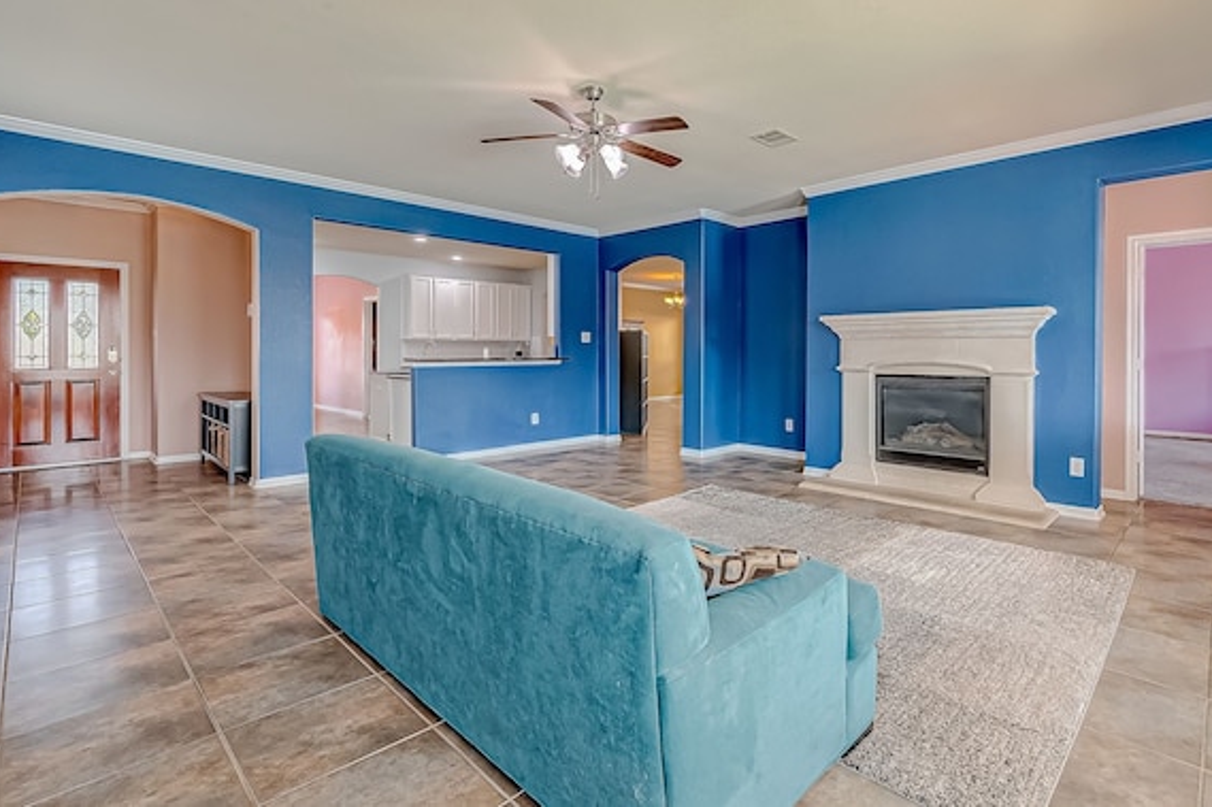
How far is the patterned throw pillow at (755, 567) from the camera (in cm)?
155.4
